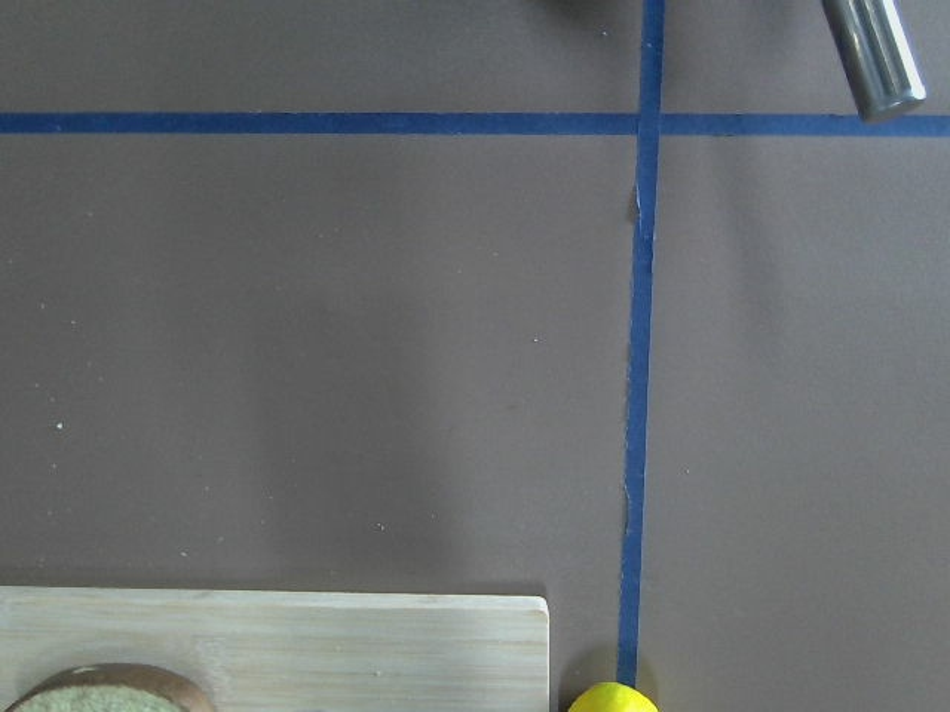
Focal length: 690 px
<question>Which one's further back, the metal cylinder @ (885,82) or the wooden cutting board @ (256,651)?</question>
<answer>wooden cutting board</answer>
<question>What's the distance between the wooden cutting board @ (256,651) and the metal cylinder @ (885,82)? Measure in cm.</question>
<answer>36.7</answer>
